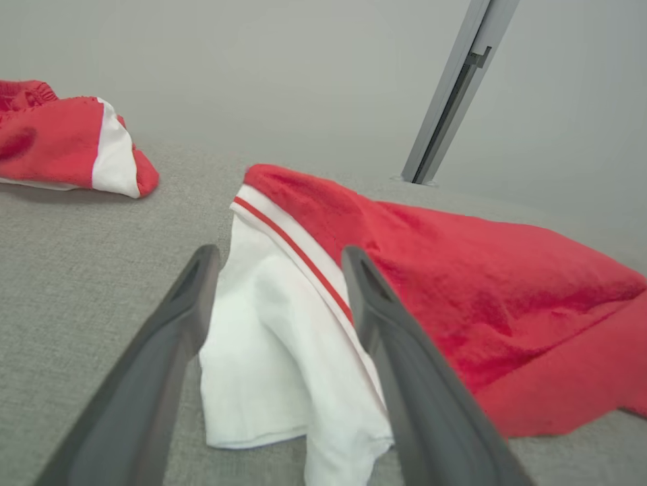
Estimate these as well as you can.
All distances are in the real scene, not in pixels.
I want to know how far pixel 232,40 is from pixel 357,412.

60.8 cm

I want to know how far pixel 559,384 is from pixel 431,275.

8.1 cm

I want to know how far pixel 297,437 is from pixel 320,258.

9.1 cm

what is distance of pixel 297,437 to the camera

Maybe 15.1 cm.

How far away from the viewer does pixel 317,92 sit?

Roughly 60.4 cm from the viewpoint.

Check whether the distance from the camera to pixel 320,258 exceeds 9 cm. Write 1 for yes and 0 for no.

1

